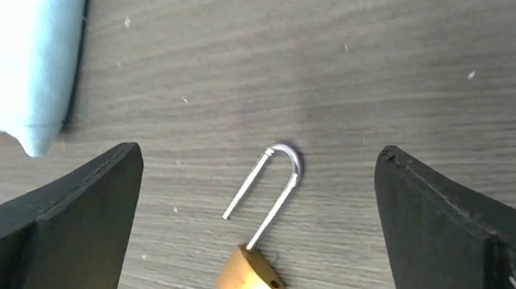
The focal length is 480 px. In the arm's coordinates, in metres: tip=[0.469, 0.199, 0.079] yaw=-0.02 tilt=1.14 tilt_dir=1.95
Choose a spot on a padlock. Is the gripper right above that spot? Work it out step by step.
Padlock: pixel (251, 288)
Spot straight below the gripper: (357, 153)
Error right in the image: about -0.051 m
Error up in the image: about -0.061 m
Image right, in the arm's axes = (cos(yaw), sin(yaw)) = (cos(-0.02), sin(-0.02)) = (1.000, -0.020)
Image up, in the arm's axes = (-sin(yaw), cos(yaw)) = (0.020, 1.000)
Move = error right * image right + error up * image up = -0.051 * (1.000, -0.020) + (-0.061) * (0.020, 1.000) = (-0.052, -0.060) m
New position = tip + move = (0.469, 0.199) + (-0.052, -0.060) = (0.417, 0.139) m
Distance to move = sqrt((-0.052)^2 + (-0.060)^2) = 0.079 m
Lined up (within 0.02 m)? 0.079 >= 0.02, so no
